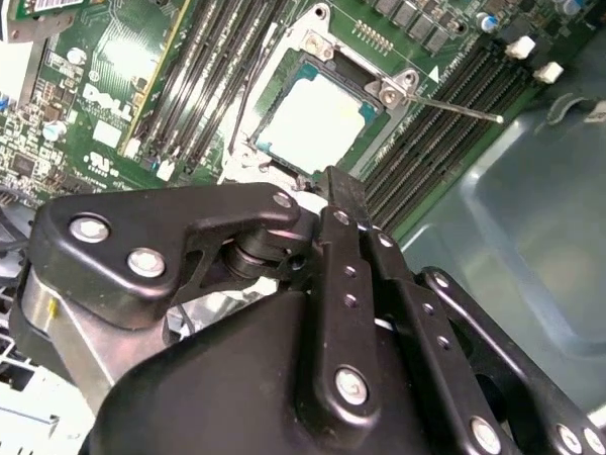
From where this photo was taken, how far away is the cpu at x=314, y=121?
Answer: Approximately 21 centimetres.
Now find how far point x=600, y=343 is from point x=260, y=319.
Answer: Just about 12 centimetres.
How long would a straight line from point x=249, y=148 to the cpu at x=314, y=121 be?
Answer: Around 4 centimetres, point to point.
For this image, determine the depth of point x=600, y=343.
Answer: About 13 centimetres from the camera.
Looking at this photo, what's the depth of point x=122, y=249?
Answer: Around 7 centimetres.
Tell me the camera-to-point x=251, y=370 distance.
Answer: That's 7 centimetres.
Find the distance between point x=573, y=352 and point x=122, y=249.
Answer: Looks like 15 centimetres.
